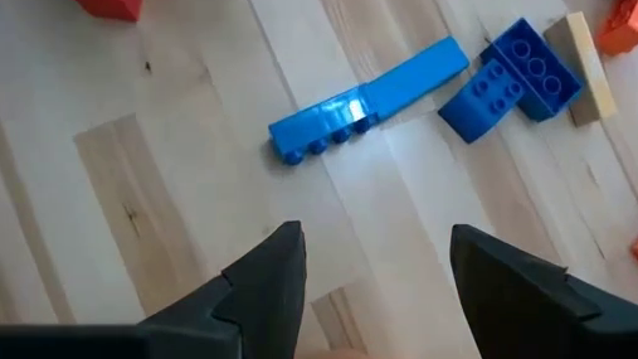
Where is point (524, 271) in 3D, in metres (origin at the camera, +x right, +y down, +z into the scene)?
(0.038, 0.017, 0.073)

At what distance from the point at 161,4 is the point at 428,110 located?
0.190 metres

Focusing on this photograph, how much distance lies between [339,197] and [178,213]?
10.0 cm

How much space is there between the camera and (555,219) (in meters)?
0.276

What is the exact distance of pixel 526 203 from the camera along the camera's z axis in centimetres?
27.6

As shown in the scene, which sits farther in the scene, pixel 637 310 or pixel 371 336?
pixel 371 336

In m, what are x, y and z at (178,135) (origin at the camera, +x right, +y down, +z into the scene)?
(-0.088, -0.028, 0.261)

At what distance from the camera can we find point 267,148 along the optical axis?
26.5 cm

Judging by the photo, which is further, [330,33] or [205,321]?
[330,33]

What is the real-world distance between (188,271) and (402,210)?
5.47 inches

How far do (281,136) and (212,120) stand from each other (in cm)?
4.9

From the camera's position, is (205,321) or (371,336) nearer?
(205,321)

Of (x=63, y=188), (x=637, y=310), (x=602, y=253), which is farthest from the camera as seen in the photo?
(x=602, y=253)

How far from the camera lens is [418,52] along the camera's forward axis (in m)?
0.280

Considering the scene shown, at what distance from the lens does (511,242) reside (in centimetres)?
27.2

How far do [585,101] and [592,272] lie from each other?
119mm

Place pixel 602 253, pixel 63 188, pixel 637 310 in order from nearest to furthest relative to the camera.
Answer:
pixel 637 310 < pixel 63 188 < pixel 602 253

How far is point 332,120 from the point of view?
0.251m

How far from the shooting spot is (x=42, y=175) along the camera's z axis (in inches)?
9.94

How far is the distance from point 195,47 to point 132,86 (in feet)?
0.152

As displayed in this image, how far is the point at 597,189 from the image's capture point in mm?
281

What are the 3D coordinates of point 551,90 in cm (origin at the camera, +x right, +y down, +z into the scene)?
(15.9, -6.1, 26.8)

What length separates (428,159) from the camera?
273mm
